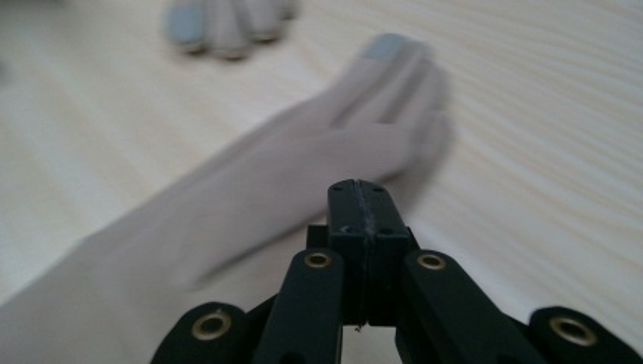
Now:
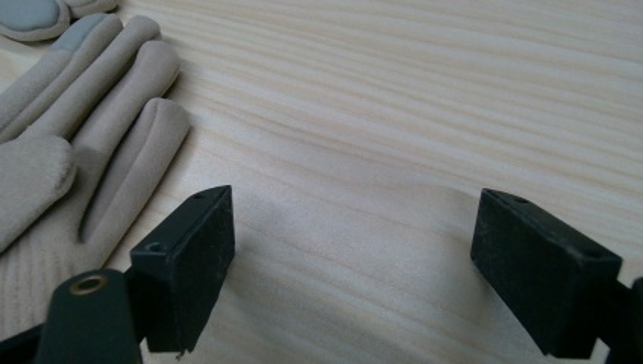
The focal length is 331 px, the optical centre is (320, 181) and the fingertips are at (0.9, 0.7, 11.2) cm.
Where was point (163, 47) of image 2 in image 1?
[437, 73]
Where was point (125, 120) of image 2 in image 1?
[421, 123]
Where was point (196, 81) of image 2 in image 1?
[457, 103]
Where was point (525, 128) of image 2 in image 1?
out of view
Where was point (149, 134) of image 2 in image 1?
[435, 137]
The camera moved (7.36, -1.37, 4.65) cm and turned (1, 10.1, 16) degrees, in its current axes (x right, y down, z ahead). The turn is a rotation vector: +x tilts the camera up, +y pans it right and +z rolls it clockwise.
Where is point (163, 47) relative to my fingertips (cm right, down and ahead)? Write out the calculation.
Match in image 1: (437, 73)
Lens distortion: small
Without the rotation = (437, 73) rotated by (-1, -10.1, -16) degrees = (343, 64)
Parallax in x = 343 - 163 = 180 px
Pixels from centre = 343 - 320 = 23 px
Depth = (focal length × move right - pixels from centre × move ahead) / parallax = (331 × 7.36 - 23 × 4.65) / 180 = (2436.16 - 106.95) / 180 = 2329.21 / 180 = 12.9 cm
Right of the camera = (x - centre x) × depth / focal length = (163 - 320) × 12.9 / 331 = -6.1 cm
Down from the camera = (y - centre y) × depth / focal length = (47 - 181) × 12.9 / 331 = -5.2 cm
From the fingertips = (right, down, depth) - fingertips = (-6.1, -5.2, 12.9) - (0.9, 0.7, 11.2) = (-7.0, -5.9, 1.7) cm
Between the fingers? no
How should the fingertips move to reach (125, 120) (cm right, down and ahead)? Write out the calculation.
Match in image 1: (421, 123)
Lens distortion: small
Without the rotation = (421, 123) rotated by (-1, -10.1, -16) degrees = (342, 114)
Parallax in x = 342 - 125 = 217 px
Pixels from centre = 342 - 320 = 22 px
Depth = (focal length × move right - pixels from centre × move ahead) / parallax = (331 × 7.36 - 22 × 4.65) / 217 = (2436.16 - 102.3) / 217 = 2333.86 / 217 = 10.8 cm
Right of the camera = (x - centre x) × depth / focal length = (125 - 320) × 10.8 / 331 = -6.4 cm
Down from the camera = (y - centre y) × depth / focal length = (120 - 181) × 10.8 / 331 = -2.0 cm
From the fingertips = (right, down, depth) - fingertips = (-6.4, -2.0, 10.8) - (0.9, 0.7, 11.2) = (-7.3, -2.7, -0.4) cm
Between the fingers? no
